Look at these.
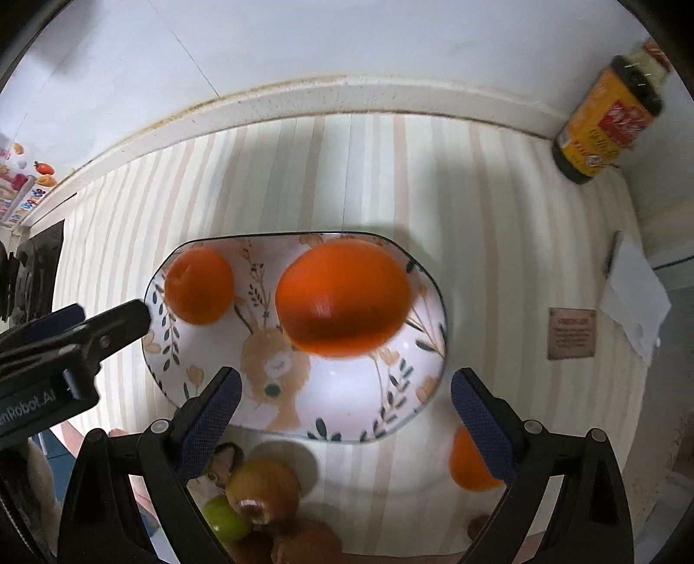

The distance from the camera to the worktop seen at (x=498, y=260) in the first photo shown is twenty-one centimetres.
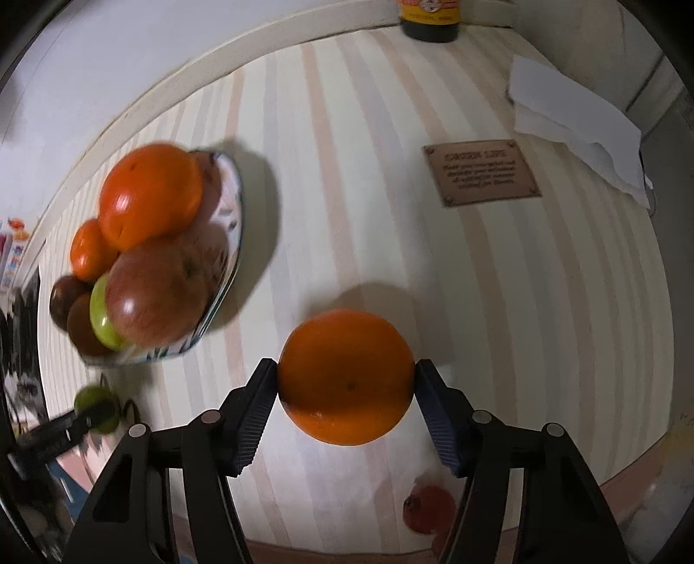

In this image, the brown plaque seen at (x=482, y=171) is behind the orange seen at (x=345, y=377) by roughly five centimetres.
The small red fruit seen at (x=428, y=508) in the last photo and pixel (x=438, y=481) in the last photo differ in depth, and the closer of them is the small red fruit seen at (x=428, y=508) in the last photo.
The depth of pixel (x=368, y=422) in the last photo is nine centimetres.
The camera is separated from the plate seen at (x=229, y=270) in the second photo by fourteen centimetres.
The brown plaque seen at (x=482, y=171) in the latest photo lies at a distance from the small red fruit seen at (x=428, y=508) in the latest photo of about twenty centimetres.
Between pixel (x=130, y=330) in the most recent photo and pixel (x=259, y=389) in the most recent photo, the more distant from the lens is pixel (x=130, y=330) in the most recent photo.
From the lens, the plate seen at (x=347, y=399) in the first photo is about twenty centimetres away.
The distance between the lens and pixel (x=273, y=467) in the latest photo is fifteen centimetres.
